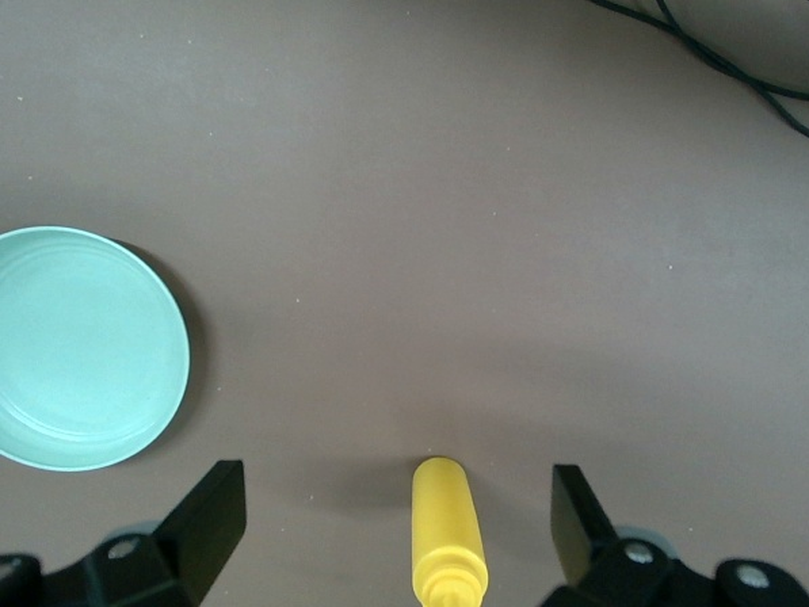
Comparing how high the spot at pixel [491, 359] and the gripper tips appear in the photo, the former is higher.
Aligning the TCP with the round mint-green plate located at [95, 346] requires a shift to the left.
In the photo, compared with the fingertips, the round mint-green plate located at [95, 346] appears higher.
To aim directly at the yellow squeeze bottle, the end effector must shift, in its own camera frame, down.
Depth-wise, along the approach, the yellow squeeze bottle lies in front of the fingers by 5.5 inches.
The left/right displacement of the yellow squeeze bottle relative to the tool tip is 0.8 inches right.
